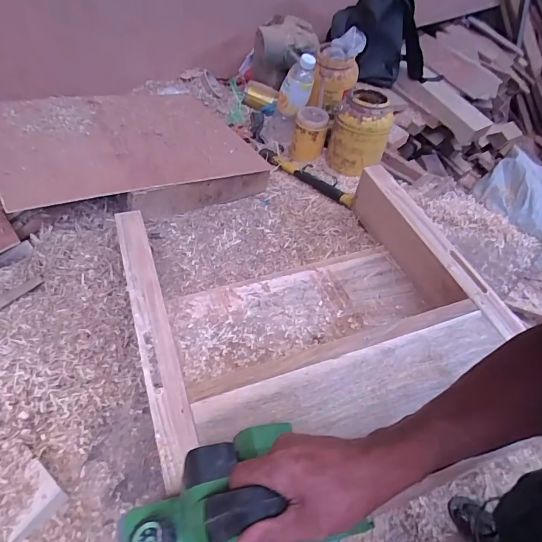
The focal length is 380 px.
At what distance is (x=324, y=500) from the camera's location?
309 mm

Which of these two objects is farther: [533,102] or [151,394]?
[533,102]

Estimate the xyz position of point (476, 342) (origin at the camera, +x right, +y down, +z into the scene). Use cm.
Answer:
(33.4, 11.6, 62.1)

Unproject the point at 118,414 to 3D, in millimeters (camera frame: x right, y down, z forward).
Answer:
(-250, 235, 628)

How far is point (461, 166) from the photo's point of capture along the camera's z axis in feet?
5.937

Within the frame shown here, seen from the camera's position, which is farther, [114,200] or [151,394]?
[114,200]

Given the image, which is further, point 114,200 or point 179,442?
point 114,200

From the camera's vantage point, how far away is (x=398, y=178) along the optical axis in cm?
115.5

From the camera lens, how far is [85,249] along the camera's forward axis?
2.220 feet

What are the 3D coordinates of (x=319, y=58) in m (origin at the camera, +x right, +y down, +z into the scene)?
(0.145, -0.640, 1.154)

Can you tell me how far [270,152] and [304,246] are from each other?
370mm

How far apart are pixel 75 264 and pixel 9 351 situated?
165 mm

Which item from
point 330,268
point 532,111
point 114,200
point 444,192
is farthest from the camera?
point 532,111

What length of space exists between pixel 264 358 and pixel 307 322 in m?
0.113

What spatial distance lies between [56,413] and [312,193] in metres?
0.772

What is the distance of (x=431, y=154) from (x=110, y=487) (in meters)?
1.874

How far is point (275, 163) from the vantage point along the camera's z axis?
3.615 ft

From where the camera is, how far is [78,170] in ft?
2.370

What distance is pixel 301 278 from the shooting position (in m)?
0.804

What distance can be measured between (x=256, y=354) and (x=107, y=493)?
0.304 metres

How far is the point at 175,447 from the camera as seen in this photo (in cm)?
47.9

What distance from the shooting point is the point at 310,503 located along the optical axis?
30.9 centimetres

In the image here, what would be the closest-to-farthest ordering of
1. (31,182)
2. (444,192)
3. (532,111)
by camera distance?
(31,182), (444,192), (532,111)
